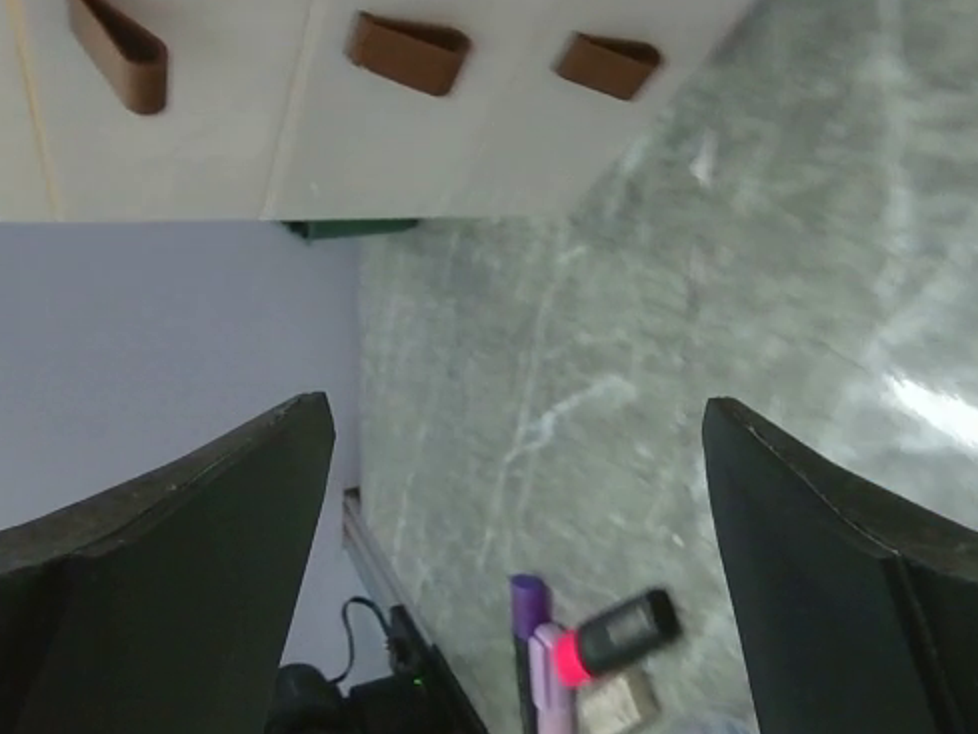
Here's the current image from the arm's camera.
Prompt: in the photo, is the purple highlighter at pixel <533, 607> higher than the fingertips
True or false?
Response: false

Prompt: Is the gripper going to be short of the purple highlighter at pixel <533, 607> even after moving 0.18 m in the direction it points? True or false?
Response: false

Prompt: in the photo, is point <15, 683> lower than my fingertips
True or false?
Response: true

